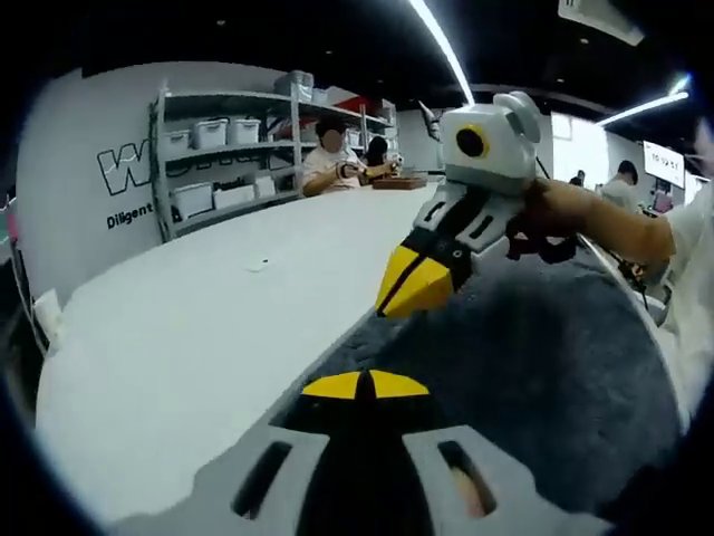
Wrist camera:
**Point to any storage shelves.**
(223, 152)

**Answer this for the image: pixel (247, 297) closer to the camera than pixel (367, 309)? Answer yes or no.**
no

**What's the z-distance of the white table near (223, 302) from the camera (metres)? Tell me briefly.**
Roughly 0.248 m from the viewpoint.

